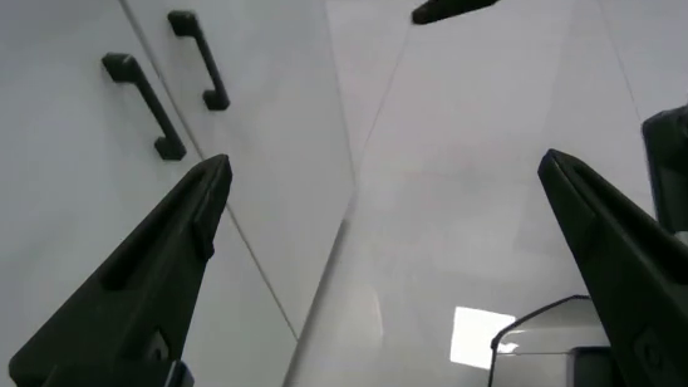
As the crow flies, the surface at (303, 63) to the surface at (654, 265) is 61.7 cm.
As the crow flies, the surface at (350, 332) to the surface at (453, 137) is 67.9 cm.
As the crow flies, the surface at (445, 365) to the surface at (63, 341) is 81.0 cm.
Between the surface at (453, 137) and the surface at (303, 63), the one lying at greater depth is the surface at (453, 137).
